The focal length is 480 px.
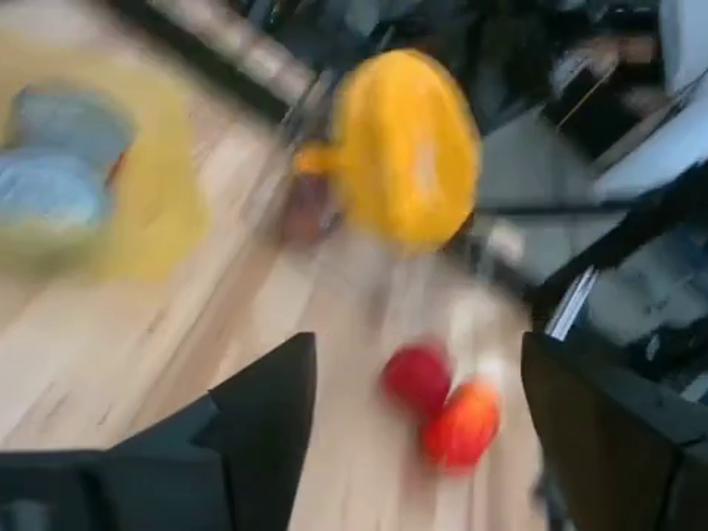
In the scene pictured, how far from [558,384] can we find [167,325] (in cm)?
34.8

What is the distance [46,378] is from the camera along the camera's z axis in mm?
314

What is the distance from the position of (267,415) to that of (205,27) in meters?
0.722

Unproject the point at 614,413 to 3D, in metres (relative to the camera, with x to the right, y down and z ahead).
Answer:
(0.040, 0.023, 0.070)

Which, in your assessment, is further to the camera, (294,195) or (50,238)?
(294,195)

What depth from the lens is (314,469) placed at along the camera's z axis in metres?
0.374

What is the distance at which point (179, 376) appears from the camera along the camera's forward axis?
361 millimetres

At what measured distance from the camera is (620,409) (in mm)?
68

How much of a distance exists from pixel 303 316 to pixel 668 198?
45.8cm

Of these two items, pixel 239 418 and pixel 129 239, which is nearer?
pixel 239 418

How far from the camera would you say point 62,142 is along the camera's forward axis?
1.275 ft

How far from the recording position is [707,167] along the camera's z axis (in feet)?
1.714

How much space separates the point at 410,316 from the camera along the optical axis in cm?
55.3

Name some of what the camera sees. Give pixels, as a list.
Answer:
- pepper (403,145)

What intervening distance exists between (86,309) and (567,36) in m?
0.361

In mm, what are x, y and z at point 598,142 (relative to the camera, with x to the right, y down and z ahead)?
(2467, -1242, 4670)

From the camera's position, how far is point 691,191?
21.21 inches

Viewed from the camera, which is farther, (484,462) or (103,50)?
(103,50)
